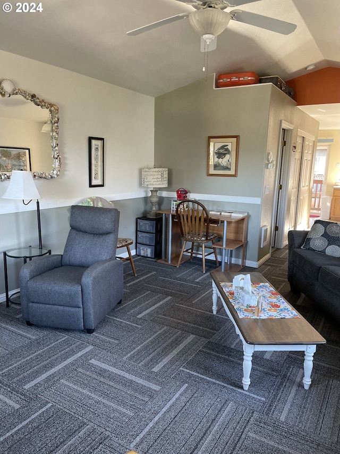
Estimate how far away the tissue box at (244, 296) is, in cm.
233.0
